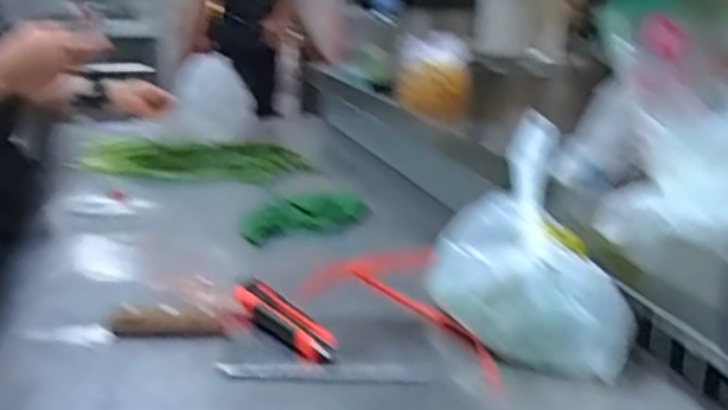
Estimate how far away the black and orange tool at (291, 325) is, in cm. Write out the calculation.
Edge pixels: (234, 287), (333, 358)
Physical size parallel to the image plane: about 11.7 cm
Size in pixels = sqrt((333 - 234)^2 + (358 - 287)^2) = 122 px
Focal length: about 740 px
Distance = focal length * physical size / size in pixels = 740 * 11.7 / 122 = 71.0 cm
